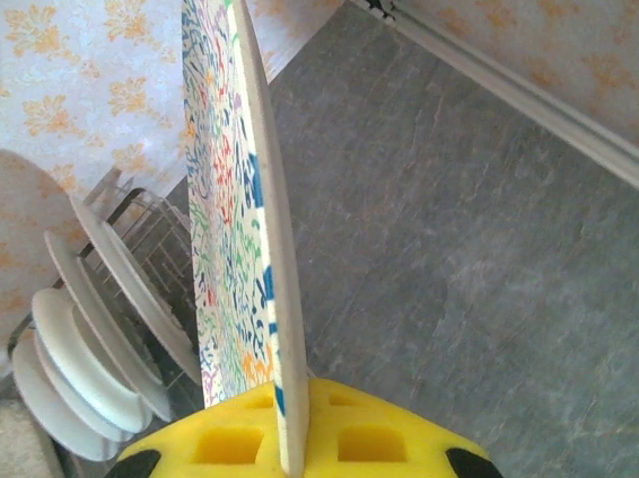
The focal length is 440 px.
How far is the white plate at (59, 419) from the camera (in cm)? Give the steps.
Real size ~ 15.8 cm
Opposite edges: (14, 350), (98, 460)
Size in the image = sqrt((98 - 14)**2 + (460 - 350)**2) = 138 px
Depth = focal length * real size / size in the image = 440 * 15.8 / 138 = 50.4 cm
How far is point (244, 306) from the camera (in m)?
0.14
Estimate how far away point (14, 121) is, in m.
0.48
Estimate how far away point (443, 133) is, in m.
0.53
